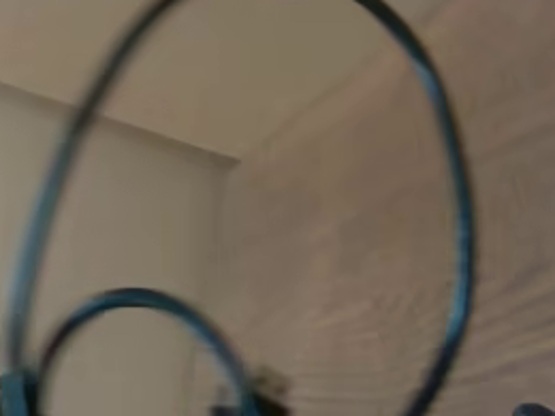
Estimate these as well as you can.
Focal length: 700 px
Depth to the point at (536, 387), please. Tell me briefly.
Depth: 16.4 inches.

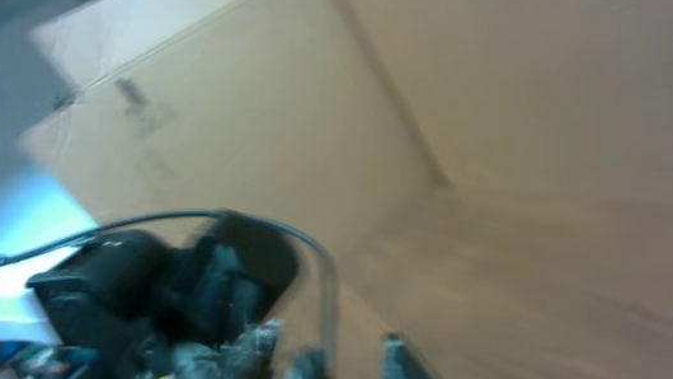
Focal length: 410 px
Depth to the point at (259, 97), please. Tell me briefly.
Depth: 40.6 inches.

